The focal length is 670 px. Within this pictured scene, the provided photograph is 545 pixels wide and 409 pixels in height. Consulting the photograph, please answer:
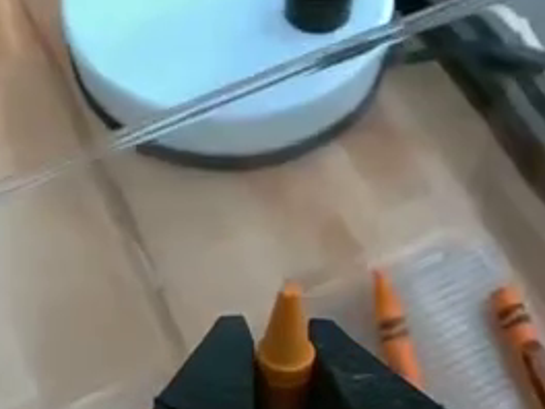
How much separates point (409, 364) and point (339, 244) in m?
0.048

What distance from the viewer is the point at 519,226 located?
0.238 m

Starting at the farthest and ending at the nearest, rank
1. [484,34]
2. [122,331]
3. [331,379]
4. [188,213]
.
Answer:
[484,34] → [188,213] → [122,331] → [331,379]

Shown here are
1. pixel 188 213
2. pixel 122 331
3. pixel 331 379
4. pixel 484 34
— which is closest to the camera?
pixel 331 379

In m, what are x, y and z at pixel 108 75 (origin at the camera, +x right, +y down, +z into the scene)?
(-0.058, -0.045, 0.234)

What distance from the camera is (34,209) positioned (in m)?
0.239

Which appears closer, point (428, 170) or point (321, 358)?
point (321, 358)

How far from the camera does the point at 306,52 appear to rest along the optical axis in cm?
24.0

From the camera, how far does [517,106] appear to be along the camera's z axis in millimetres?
246

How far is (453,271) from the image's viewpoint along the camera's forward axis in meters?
0.229

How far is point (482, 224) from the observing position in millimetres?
238

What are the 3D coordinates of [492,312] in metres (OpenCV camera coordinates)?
(0.071, 0.036, 0.221)

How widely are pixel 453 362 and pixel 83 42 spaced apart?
6.58 inches

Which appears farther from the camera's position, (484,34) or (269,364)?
(484,34)

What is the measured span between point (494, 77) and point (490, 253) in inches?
2.59

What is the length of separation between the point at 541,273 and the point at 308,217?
0.263 feet

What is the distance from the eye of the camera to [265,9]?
0.246 m

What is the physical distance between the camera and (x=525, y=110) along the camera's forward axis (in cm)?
24.5

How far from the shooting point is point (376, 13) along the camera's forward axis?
0.809ft

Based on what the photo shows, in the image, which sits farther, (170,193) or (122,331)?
(170,193)

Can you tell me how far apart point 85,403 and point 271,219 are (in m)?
0.088

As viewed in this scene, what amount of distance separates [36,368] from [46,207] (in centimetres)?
6.0

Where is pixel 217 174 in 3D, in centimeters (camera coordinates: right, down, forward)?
(-2.0, -1.1, 24.8)
